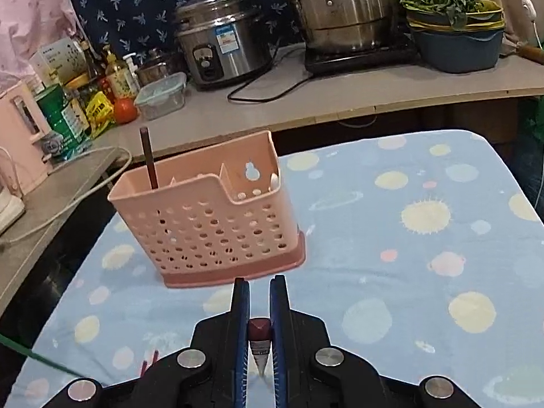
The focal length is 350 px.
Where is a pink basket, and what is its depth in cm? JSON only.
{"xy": [206, 229], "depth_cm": 37.4}
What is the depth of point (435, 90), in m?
0.612
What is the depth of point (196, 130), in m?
0.760
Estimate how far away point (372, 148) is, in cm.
56.2
